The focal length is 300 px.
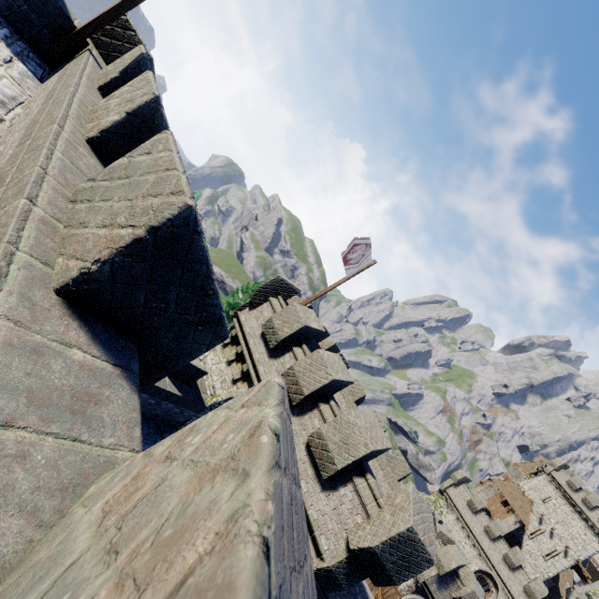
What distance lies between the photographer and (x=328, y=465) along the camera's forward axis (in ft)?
30.1

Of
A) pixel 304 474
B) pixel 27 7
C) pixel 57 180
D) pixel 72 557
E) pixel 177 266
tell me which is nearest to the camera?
pixel 72 557

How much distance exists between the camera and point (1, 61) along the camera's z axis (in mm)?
4773

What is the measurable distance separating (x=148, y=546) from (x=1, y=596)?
61cm

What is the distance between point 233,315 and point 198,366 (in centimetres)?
341

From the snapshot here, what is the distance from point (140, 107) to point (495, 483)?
6417 centimetres

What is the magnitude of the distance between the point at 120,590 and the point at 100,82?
6.77 m

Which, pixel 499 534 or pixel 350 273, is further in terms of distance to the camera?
pixel 499 534

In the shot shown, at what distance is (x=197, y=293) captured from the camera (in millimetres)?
2164

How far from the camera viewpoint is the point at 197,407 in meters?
12.3

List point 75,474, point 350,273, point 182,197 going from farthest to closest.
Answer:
point 350,273, point 182,197, point 75,474

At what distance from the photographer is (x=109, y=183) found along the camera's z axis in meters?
2.33

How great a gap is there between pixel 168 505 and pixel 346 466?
371 inches

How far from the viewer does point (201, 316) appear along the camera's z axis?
2.34m

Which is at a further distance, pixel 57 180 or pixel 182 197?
pixel 57 180

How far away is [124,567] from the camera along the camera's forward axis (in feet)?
2.18

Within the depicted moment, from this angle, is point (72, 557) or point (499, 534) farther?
point (499, 534)

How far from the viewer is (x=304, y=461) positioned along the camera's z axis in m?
9.84

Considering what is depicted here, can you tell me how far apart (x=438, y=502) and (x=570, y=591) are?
62138 mm

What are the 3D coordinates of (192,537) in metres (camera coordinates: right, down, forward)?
(-0.22, 0.50, 0.63)

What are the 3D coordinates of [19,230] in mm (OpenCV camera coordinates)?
(-1673, -410, 1787)

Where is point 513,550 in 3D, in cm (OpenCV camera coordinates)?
(2595, 3049, 3634)

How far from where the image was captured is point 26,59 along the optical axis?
18.5ft
